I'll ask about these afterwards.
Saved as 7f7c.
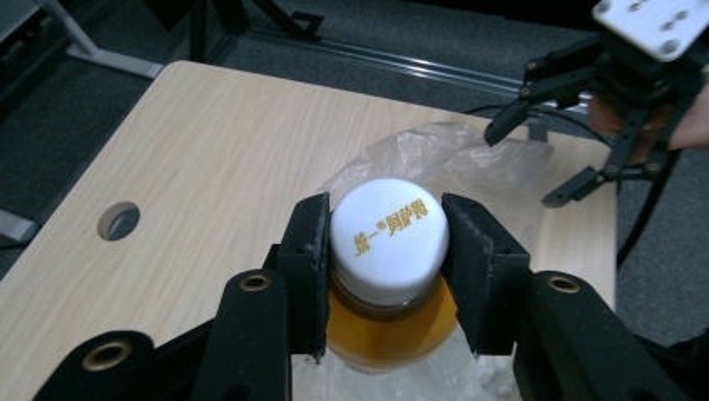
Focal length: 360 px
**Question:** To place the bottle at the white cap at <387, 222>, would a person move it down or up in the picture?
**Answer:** Up

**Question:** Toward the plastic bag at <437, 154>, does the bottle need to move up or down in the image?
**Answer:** Up

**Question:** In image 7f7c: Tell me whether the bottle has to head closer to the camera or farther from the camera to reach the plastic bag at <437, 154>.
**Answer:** Farther

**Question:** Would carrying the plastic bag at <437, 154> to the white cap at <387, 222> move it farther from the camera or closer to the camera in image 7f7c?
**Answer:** Closer

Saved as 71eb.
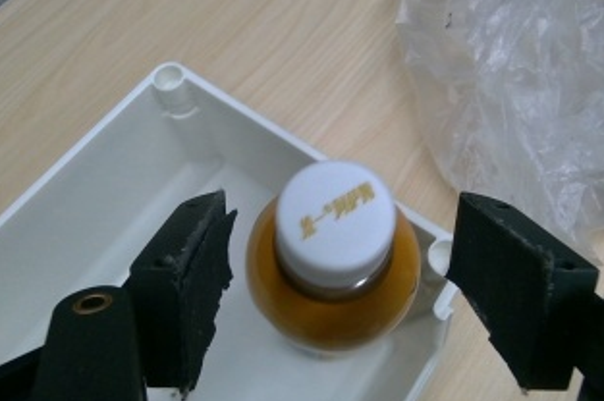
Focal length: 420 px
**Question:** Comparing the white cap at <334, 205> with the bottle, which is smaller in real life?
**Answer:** The white cap

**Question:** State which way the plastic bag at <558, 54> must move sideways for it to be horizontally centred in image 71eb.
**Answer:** Left

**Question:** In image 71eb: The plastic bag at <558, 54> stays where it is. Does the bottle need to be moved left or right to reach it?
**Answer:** Right

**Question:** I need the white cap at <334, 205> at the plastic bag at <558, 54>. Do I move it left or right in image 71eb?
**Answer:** Right

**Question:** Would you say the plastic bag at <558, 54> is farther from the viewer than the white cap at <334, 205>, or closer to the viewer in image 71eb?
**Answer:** Farther

